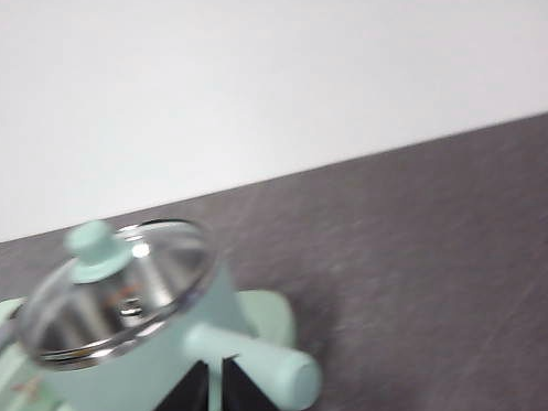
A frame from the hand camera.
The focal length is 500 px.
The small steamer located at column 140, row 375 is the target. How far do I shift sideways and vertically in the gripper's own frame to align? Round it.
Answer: 4 centimetres to the left; 10 centimetres down.
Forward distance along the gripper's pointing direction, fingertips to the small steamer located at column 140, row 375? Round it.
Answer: 15 centimetres.
